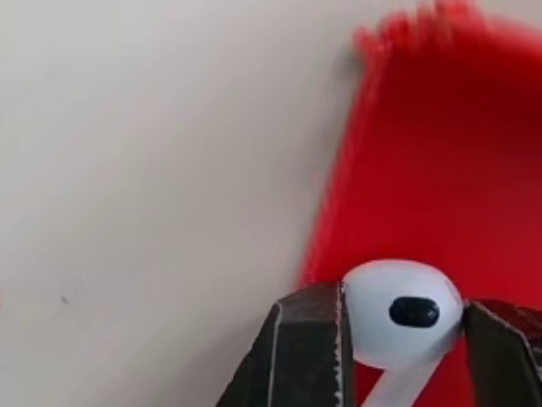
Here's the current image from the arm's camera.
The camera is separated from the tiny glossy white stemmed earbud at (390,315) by 9.9 centimeters.
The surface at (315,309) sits 9.3 centimeters from the camera.
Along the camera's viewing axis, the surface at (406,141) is 10.4 centimeters out.
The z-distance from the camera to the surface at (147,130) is 10.7 centimeters.
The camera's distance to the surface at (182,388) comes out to 11.1 centimeters.
